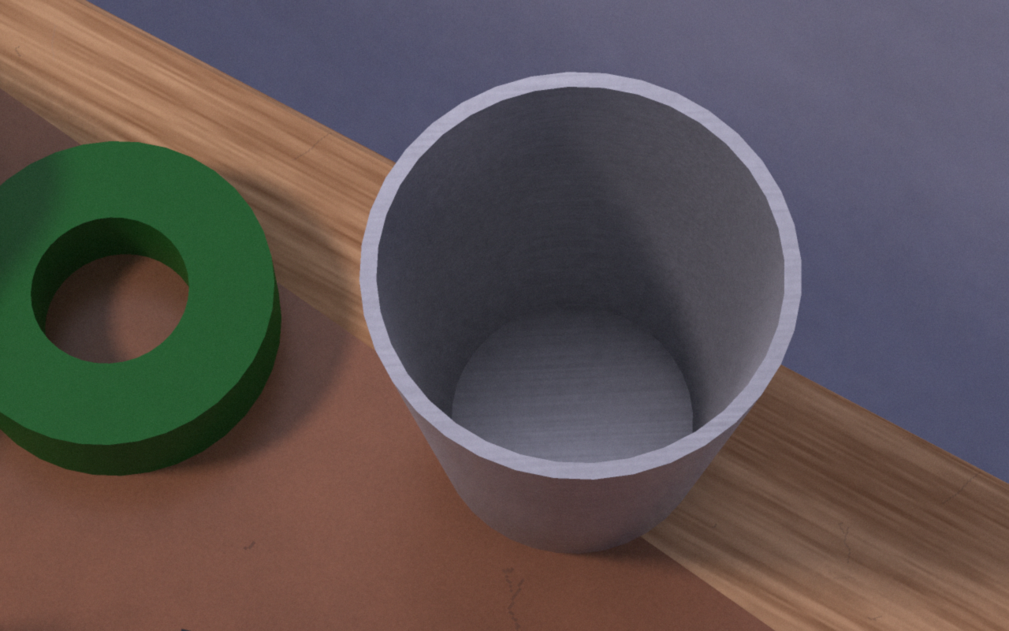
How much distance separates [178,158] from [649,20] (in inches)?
18.84

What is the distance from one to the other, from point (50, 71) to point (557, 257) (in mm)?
124

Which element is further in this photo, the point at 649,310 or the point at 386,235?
the point at 649,310

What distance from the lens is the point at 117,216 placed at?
0.577 m

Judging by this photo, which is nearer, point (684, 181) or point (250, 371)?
point (684, 181)

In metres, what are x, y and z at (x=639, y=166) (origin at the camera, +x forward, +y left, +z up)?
(0.536, -0.026, 0.028)

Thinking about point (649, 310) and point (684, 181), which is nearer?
point (684, 181)

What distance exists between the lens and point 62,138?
604mm

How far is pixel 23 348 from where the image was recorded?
56.6 centimetres

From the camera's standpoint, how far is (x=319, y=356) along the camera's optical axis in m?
0.585

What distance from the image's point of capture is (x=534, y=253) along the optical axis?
0.565 m

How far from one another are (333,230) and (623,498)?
114 millimetres

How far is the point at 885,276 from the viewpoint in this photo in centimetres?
111.9

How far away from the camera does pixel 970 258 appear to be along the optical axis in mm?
1066

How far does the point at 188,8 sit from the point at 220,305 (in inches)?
28.15

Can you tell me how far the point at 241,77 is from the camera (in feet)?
4.278

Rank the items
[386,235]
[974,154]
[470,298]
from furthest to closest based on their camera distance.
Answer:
[974,154]
[470,298]
[386,235]

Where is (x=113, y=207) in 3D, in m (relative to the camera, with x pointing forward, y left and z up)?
(0.577, 0.080, 0.022)

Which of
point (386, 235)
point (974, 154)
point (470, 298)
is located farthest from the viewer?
point (974, 154)

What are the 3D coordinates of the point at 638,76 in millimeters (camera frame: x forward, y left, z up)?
(1083, -52, 92)

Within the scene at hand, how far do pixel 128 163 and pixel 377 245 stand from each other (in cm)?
9.5

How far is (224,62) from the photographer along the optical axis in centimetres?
129.9

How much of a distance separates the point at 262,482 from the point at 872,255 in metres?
0.572
